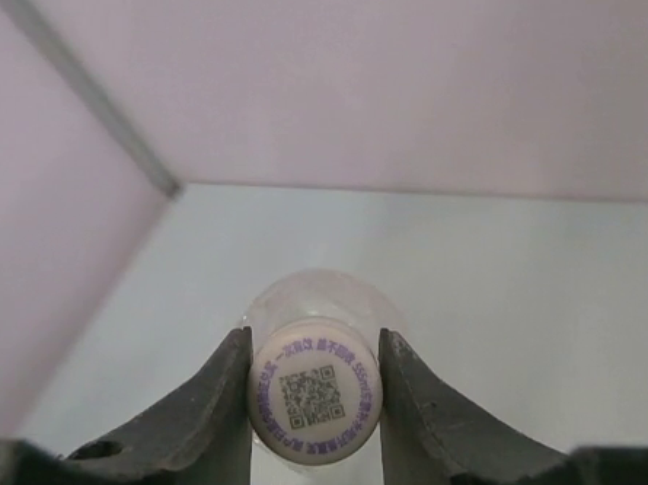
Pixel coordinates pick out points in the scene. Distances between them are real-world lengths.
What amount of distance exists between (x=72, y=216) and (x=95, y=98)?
0.191 meters

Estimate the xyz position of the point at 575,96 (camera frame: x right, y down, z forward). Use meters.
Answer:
(0.252, -0.145, 0.575)

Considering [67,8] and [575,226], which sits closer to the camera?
[575,226]

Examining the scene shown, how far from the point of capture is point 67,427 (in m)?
0.772

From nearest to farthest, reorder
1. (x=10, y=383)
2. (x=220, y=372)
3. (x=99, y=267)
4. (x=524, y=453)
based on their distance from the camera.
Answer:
1. (x=524, y=453)
2. (x=220, y=372)
3. (x=10, y=383)
4. (x=99, y=267)

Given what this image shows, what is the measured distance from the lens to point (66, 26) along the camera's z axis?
824 mm

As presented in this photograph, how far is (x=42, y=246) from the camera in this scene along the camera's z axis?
880 mm

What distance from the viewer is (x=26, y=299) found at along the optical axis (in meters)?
0.864

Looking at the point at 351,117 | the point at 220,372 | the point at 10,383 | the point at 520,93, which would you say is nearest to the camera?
the point at 220,372

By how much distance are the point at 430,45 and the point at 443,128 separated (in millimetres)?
112

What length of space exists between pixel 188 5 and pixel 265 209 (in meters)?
0.320

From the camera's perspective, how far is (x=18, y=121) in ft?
2.741

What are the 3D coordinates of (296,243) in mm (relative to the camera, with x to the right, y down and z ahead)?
(-40, 3, 822)

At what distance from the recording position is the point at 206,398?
0.312 ft

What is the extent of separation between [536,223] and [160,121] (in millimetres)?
592

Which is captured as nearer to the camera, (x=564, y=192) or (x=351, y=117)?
(x=564, y=192)

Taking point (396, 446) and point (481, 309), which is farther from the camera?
point (481, 309)

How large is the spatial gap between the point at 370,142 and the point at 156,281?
40.4cm

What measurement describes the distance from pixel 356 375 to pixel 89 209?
2.994 feet

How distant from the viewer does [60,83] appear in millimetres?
883

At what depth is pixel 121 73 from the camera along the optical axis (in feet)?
2.820

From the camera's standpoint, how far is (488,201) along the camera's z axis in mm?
732

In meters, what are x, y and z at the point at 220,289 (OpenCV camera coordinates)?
(-0.150, 0.068, 0.826)
